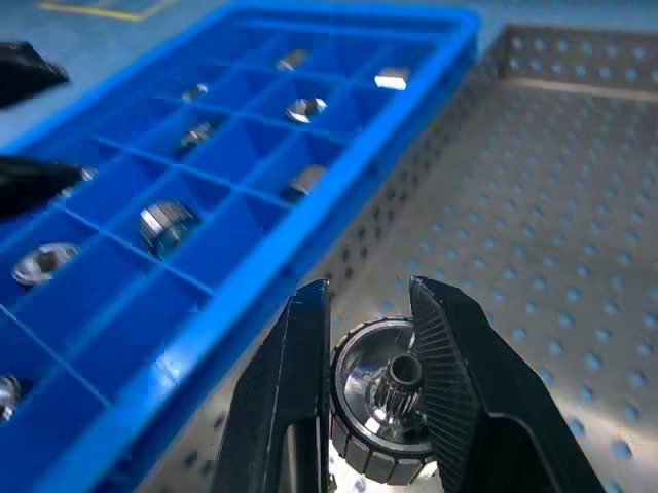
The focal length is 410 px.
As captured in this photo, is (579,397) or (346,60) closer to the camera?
(579,397)

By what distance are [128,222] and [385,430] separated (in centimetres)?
19.7

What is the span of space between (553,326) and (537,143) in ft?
0.463

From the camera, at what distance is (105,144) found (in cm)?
30.6

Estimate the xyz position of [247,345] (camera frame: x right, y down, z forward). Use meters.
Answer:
(-0.031, 0.042, 0.170)

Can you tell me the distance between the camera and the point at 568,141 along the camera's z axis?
272mm

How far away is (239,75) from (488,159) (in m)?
0.199

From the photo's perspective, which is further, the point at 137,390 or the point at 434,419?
the point at 137,390

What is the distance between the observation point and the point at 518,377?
64mm

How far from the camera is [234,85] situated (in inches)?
12.59

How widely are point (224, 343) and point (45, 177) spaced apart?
8.7 centimetres

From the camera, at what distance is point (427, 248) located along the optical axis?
0.235 m

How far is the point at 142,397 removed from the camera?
0.447ft

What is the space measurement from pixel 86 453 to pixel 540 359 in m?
0.184

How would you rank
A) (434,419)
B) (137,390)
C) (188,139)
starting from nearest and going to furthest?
(434,419) → (137,390) → (188,139)

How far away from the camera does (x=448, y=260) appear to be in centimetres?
22.7

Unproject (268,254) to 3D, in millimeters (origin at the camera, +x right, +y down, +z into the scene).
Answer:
(-22, 3, 172)

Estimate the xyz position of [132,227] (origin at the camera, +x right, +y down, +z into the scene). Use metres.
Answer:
(-0.110, -0.011, 0.235)

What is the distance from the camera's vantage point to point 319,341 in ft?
0.232

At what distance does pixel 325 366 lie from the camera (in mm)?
67

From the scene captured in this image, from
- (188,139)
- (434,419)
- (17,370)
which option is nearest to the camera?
(434,419)

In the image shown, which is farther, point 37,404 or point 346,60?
point 346,60

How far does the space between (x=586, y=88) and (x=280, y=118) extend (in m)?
0.230
